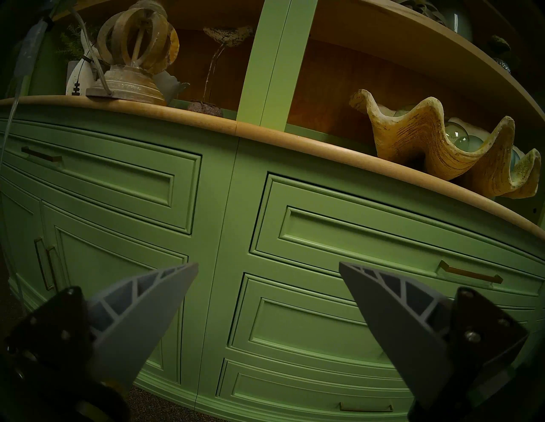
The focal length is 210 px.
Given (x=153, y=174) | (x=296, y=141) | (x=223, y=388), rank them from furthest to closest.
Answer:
1. (x=223, y=388)
2. (x=153, y=174)
3. (x=296, y=141)

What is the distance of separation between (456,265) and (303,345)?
0.325 m

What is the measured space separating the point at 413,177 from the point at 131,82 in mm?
435

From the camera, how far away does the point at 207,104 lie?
1.732ft

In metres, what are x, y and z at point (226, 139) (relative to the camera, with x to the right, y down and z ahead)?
(-0.062, -0.101, 0.293)

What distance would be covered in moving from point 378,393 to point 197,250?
563 millimetres

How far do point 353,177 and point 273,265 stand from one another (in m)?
0.186

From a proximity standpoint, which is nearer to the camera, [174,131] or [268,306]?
[174,131]

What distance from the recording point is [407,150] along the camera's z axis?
47.1 centimetres

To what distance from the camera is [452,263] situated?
0.305 m

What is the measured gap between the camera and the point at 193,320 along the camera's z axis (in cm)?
40.4

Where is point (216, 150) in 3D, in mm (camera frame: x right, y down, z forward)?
(-77, -86, 299)

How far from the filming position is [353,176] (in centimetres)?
28.5

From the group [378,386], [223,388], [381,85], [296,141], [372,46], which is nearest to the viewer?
[296,141]

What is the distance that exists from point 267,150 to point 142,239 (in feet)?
0.910

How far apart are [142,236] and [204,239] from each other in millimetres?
124

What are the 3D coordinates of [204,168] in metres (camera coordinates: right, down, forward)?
(-0.098, -0.062, 0.309)

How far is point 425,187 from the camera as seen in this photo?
259 mm

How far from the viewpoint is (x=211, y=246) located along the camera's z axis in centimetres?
34.8

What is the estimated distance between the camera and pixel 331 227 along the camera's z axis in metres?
0.313

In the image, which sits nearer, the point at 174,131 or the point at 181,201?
the point at 174,131

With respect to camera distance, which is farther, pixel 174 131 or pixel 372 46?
pixel 372 46

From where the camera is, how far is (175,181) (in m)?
0.322
